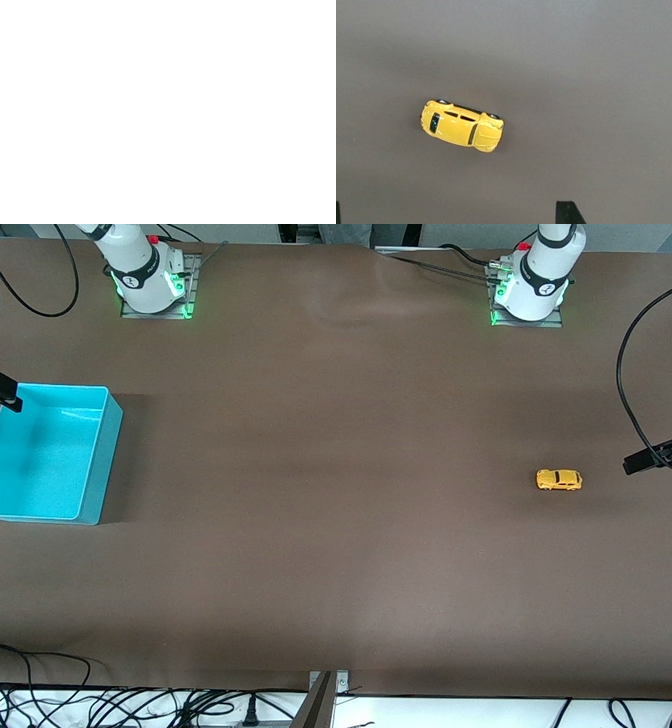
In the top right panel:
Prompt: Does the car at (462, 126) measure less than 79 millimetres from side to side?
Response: yes

